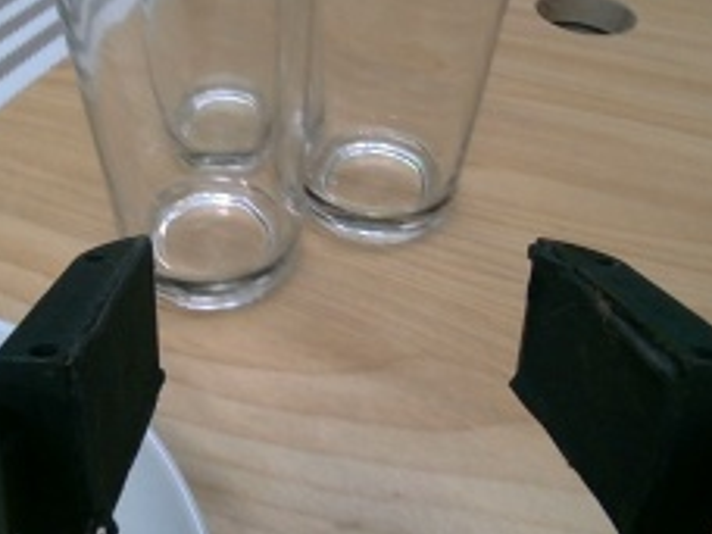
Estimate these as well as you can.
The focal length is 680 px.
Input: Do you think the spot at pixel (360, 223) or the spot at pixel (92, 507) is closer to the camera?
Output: The spot at pixel (92, 507)
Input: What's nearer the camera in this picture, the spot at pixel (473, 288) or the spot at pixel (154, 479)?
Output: The spot at pixel (154, 479)
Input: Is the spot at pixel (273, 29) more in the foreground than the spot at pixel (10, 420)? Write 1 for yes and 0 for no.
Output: 0
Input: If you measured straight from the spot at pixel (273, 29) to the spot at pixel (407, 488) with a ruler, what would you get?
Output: 4.5 in
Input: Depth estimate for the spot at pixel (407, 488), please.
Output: 6.7 in
